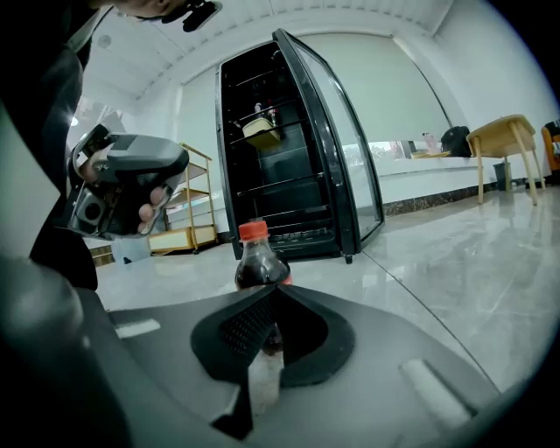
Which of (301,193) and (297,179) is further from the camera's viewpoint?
(301,193)

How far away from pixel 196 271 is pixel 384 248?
0.68 m

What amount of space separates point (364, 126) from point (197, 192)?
1538 millimetres

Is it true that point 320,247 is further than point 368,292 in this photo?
Yes

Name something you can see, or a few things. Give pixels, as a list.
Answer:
- wooden table (500, 131)

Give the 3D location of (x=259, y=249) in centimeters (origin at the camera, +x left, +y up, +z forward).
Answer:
(1.7, -2.9, 12.2)

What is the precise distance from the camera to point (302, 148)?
0.65m

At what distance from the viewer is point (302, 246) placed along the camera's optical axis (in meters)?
0.38

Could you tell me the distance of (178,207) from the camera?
1.18m

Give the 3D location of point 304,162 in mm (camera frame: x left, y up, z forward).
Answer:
(-140, 301, 660)

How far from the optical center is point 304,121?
0.40 metres

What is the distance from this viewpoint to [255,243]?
0.12 meters

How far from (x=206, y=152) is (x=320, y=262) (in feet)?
5.14

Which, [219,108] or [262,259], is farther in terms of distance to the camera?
[219,108]

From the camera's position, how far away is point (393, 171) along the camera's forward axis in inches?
28.84

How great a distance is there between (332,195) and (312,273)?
21.8cm

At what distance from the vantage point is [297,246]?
1.276 ft

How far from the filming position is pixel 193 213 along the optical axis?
1117 millimetres
